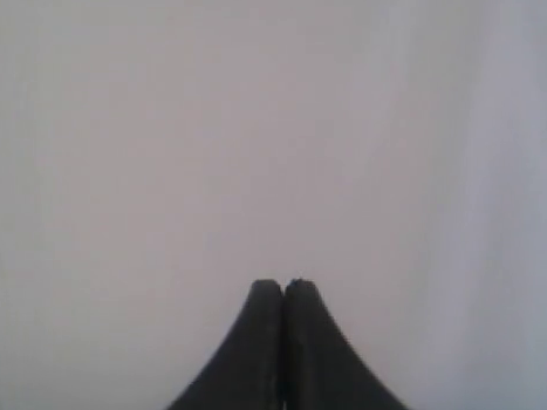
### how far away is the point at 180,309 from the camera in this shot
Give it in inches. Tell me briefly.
Maybe 26.6 inches.

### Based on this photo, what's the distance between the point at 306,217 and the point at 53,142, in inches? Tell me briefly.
Straight line: 11.0 inches.

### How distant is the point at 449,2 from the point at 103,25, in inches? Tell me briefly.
About 13.7 inches, straight-line.

